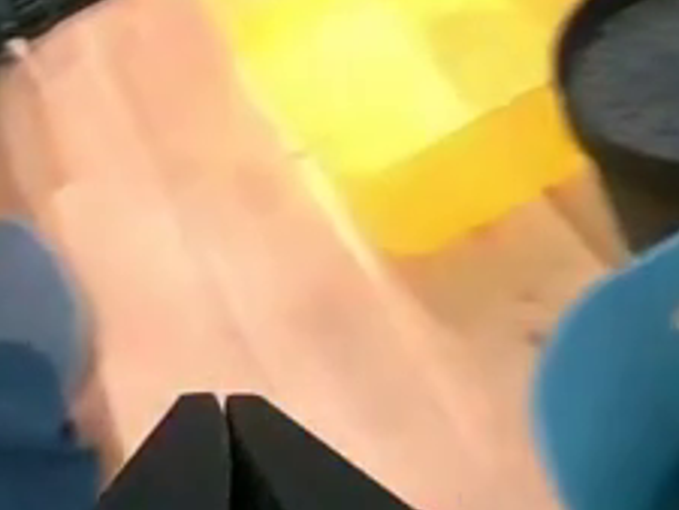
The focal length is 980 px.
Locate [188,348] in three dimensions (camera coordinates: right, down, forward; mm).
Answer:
(-73, 45, 469)

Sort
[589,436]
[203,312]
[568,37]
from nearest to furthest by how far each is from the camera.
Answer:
[589,436] → [568,37] → [203,312]

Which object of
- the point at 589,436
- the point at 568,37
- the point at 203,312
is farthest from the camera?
the point at 203,312

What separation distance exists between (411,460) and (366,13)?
29.8 cm

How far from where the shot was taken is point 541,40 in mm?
543

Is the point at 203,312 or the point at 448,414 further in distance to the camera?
the point at 203,312

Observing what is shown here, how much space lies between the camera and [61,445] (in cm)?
41.2

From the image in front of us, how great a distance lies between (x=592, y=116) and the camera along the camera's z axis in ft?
1.241

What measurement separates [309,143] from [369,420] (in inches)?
7.06

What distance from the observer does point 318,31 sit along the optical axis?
601 mm

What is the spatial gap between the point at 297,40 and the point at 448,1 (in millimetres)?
89

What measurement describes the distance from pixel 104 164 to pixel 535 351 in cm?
28.1

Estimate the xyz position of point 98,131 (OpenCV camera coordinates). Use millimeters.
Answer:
(-150, -77, 598)

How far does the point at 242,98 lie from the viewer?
58.0cm

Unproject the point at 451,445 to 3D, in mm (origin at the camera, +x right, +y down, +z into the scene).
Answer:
(42, 75, 405)

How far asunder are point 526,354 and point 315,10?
0.934 ft

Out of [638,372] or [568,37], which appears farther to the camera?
[568,37]

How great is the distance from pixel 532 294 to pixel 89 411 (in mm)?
208

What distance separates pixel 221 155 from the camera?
55.3 centimetres

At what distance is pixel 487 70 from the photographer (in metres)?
0.540

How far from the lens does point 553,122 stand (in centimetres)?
44.6

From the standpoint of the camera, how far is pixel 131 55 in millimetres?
640
